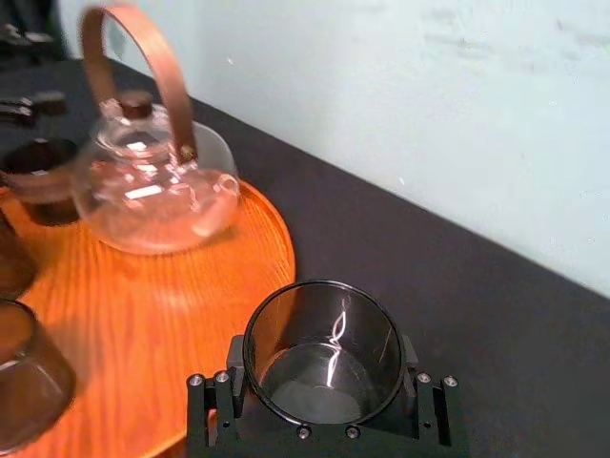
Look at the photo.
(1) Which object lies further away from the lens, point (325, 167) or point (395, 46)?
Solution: Point (325, 167).
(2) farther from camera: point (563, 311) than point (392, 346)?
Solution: Yes.
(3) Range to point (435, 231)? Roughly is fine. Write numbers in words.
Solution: Thirty-eight centimetres.
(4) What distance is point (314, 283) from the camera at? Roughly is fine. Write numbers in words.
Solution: Eighteen centimetres.
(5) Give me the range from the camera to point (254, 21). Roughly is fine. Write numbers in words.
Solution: Forty-five centimetres.
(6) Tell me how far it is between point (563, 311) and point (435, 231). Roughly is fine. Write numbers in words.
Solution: Thirteen centimetres.
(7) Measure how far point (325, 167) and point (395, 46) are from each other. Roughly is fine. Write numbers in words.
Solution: Sixteen centimetres.
